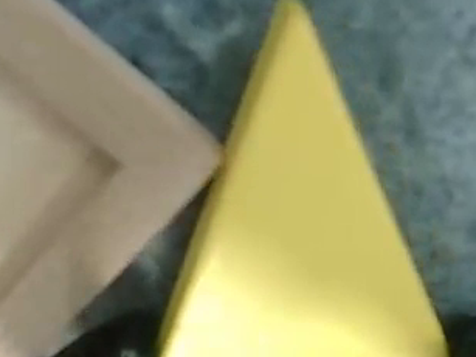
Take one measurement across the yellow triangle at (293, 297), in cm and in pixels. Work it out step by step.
Actual size ≈ 4.2 cm
Edges: (186, 262), (443, 348)
Size in pixels = √((443 - 186)² + (348 - 262)²) = 271 px
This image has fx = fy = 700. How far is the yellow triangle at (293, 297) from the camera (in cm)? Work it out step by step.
Distance = focal length × actual size / size in pixels = 700 × 4.2 / 271 = 10.8 cm
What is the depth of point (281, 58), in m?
0.089
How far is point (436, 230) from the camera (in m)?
0.109
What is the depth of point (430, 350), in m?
0.108
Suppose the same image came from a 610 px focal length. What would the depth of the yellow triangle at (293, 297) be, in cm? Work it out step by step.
Distance = focal length × actual size / size in pixels = 610 × 4.2 / 271 = 9.5 cm
